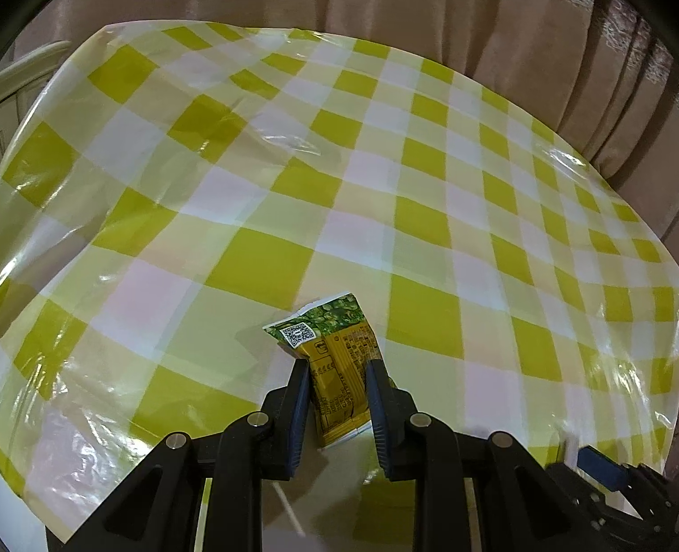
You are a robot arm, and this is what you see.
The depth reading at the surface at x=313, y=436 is 4.3 in.
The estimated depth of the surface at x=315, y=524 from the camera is 3.2 in.
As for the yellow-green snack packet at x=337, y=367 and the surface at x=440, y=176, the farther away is the surface at x=440, y=176.
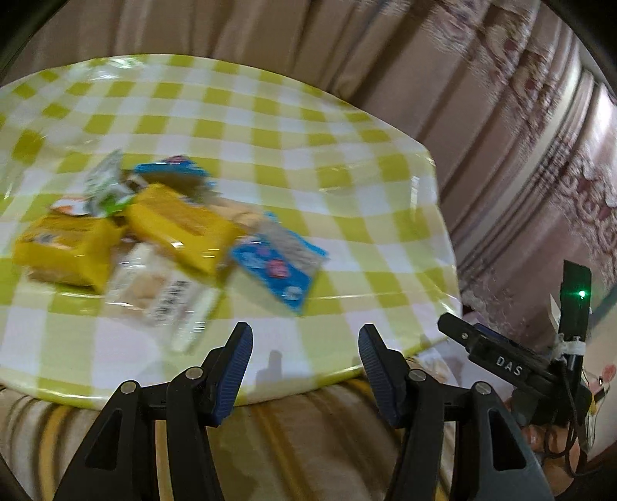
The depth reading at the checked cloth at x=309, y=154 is 16.2 in.
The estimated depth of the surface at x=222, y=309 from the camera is 7.2 in.
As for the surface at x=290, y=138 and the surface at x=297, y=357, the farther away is the surface at x=290, y=138.
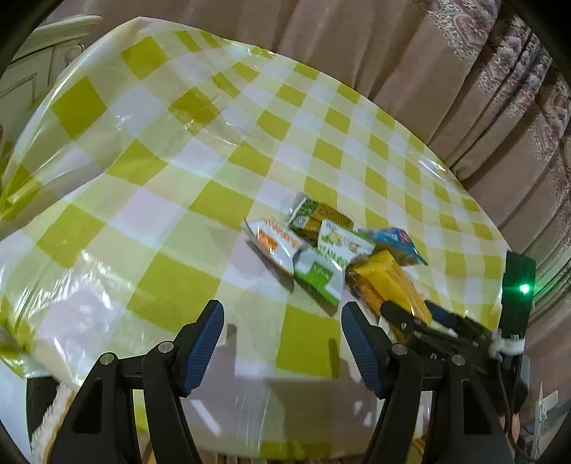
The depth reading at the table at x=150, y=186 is 7.4 in.
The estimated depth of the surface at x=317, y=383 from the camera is 5.6 in.
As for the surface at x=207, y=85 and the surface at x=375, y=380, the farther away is the surface at x=207, y=85.
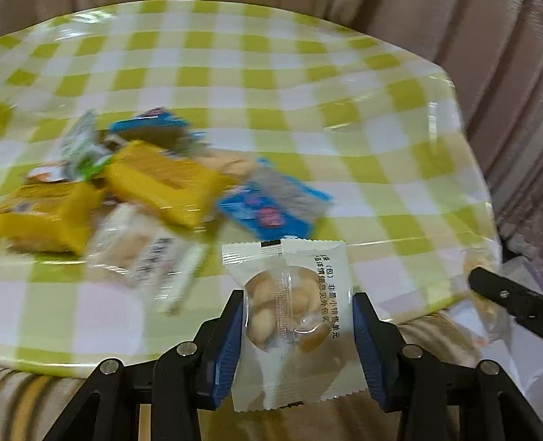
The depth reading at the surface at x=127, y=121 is 8.7 in.
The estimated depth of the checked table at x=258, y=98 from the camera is 15.8 in.
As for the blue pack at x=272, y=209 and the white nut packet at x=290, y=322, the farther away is the blue pack.
